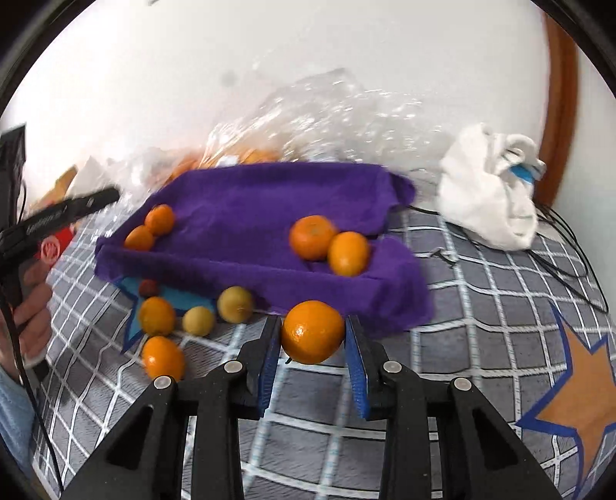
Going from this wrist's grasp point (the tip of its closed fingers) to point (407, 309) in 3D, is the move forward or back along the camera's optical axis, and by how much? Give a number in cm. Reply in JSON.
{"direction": "forward", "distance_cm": 2.4}

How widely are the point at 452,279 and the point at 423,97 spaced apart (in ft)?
1.131

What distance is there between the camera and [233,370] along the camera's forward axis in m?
0.073

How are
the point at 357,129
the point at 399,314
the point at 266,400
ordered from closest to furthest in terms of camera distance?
the point at 266,400 → the point at 399,314 → the point at 357,129

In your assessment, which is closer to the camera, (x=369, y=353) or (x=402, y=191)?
(x=369, y=353)

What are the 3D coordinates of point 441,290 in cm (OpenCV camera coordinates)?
(10.5, 2.4, 17.2)

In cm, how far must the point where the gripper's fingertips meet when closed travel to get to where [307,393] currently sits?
4.5

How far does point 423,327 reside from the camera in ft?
0.505

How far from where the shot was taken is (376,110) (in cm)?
32.2

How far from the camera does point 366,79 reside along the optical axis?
31.8cm

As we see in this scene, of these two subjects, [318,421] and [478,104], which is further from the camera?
[478,104]

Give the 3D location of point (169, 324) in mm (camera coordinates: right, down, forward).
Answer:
(-114, 51, 161)

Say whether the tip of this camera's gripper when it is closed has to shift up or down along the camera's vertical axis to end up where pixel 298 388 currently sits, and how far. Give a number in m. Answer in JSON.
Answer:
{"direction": "down", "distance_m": 0.042}

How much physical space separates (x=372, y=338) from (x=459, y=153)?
24.5 centimetres

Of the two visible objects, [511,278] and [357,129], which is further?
[357,129]

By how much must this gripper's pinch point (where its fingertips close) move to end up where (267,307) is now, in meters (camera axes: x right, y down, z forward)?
(-0.035, 0.000, 0.049)

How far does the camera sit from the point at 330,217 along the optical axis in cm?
26.1

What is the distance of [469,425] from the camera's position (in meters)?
0.043

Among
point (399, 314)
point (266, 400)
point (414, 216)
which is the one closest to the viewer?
point (266, 400)

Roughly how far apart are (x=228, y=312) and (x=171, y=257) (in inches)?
2.95

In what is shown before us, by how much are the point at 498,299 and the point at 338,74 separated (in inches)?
16.15

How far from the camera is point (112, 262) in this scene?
0.689 feet

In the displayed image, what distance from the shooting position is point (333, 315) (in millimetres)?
113

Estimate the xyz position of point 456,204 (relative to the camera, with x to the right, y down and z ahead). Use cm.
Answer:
(15.2, -5.9, 21.3)

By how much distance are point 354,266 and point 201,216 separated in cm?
22.4

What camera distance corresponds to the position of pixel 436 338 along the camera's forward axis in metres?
0.144

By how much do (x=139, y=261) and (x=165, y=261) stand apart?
0.049m
